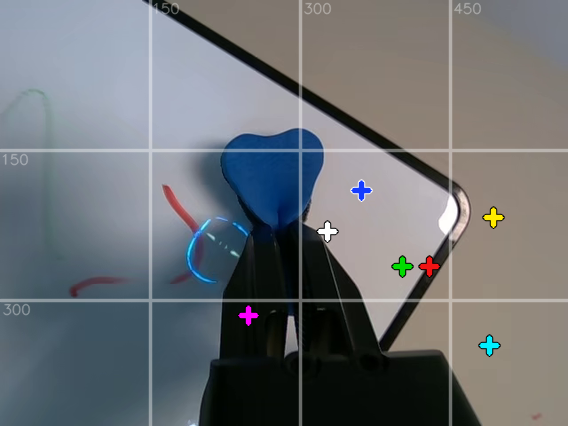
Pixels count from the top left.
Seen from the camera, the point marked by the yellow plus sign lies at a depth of 21.0 centimeters.
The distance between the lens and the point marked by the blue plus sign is 19.9 centimeters.
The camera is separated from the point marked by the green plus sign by 19.6 centimeters.
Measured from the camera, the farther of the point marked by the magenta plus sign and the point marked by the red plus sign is the point marked by the red plus sign.
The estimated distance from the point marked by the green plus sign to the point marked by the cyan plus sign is 7.0 centimeters.
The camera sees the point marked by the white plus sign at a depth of 19.2 centimeters.
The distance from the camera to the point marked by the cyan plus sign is 20.0 centimeters.
